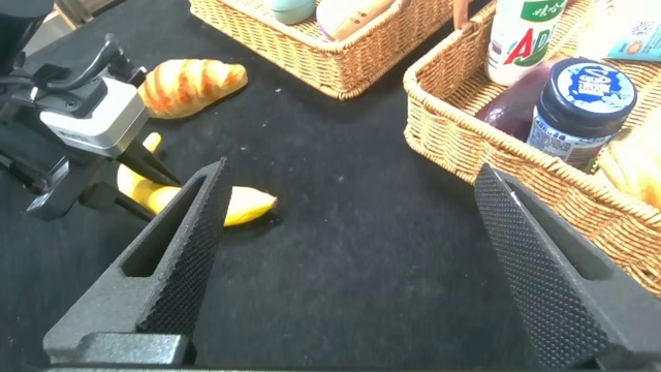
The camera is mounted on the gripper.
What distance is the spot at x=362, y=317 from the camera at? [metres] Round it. That's 0.25 m.
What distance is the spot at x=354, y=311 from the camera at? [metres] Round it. That's 0.25 m.
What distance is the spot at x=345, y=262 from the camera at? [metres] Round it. That's 0.27 m.
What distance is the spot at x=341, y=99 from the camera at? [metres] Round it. That's 0.38 m.
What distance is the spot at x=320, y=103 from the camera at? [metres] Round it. That's 0.38 m.
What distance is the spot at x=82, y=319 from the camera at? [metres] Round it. That's 0.07 m.
